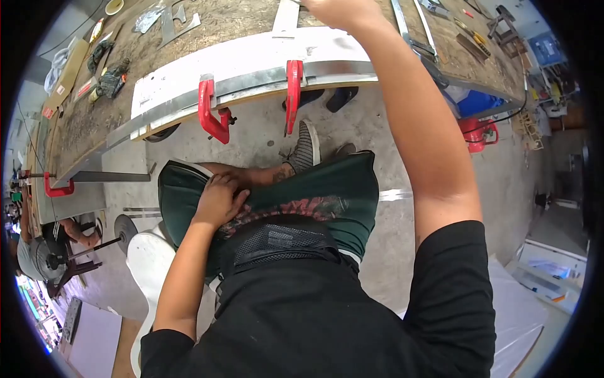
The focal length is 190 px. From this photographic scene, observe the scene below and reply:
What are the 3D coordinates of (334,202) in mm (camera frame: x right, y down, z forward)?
(83, 26, 458)

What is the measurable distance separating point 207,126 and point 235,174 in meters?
0.277

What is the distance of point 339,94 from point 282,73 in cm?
91.6

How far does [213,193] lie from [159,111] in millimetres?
209

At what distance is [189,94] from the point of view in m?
0.225

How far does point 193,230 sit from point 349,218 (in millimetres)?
349

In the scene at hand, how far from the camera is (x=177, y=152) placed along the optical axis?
99.0 cm

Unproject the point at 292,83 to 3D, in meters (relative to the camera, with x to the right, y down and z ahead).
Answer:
(-0.010, -0.134, 0.214)

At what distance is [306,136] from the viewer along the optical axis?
601 millimetres

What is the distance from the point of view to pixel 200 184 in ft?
1.400

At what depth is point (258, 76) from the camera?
0.759 ft

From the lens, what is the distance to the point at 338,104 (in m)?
1.031

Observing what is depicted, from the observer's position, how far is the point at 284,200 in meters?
0.456

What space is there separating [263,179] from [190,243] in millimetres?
295

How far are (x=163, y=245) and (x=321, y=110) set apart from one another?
1.040 meters

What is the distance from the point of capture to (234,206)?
407 mm

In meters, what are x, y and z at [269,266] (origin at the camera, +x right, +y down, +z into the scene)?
(-0.048, 0.118, 0.289)

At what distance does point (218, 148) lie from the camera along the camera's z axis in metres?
1.013
